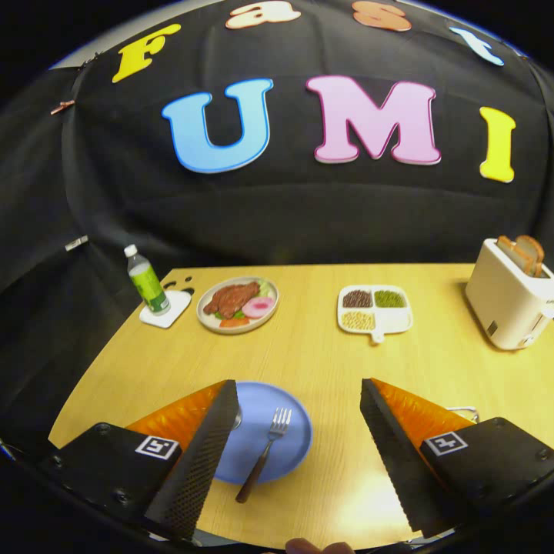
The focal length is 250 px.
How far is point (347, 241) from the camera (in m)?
0.729
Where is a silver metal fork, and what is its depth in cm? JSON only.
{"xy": [282, 414], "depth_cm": 33.5}
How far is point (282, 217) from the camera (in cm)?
69.9
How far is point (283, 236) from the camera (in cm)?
73.7
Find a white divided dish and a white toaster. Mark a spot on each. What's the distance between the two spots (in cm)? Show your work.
White divided dish: pixel (392, 318), depth ≈ 49.2 cm
White toaster: pixel (515, 301), depth ≈ 32.2 cm
Gap in the image plane ≈ 19.2 cm
Depth gap = 49.2 - 32.2 = 17.0 cm
Total distance = √(gap in the image plane² + depth gap²) = √(19.2² + 17.0²) = 25.6 cm
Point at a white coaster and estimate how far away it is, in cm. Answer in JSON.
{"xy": [180, 298], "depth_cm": 65.5}
